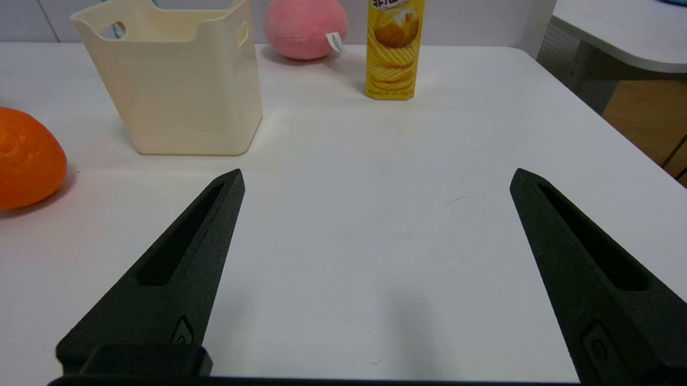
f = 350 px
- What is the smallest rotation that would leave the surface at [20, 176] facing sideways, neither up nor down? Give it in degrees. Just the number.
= 1
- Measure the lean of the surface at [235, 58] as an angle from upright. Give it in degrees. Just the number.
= 5
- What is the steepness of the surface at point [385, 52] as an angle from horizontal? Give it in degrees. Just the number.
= 87
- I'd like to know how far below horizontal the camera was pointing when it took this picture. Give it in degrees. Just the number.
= 40
